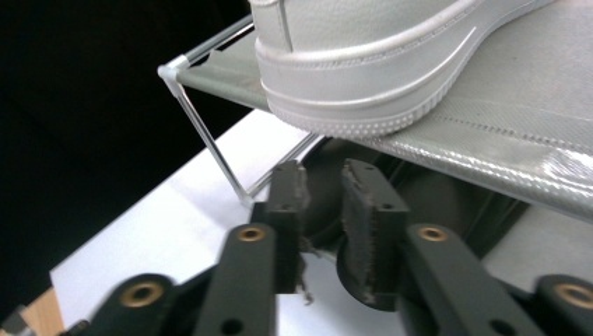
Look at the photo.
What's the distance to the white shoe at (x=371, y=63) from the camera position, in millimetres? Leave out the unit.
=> 109
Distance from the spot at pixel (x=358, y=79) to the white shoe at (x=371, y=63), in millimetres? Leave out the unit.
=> 7
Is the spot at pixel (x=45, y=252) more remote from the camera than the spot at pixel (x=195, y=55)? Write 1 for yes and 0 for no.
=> 1
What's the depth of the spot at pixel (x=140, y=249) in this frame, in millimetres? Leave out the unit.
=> 390
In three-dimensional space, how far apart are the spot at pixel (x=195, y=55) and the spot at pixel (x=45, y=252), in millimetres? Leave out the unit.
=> 1113
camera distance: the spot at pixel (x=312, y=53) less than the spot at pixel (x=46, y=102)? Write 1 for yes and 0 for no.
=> 1
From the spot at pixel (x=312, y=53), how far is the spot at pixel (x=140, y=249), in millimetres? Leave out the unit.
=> 376
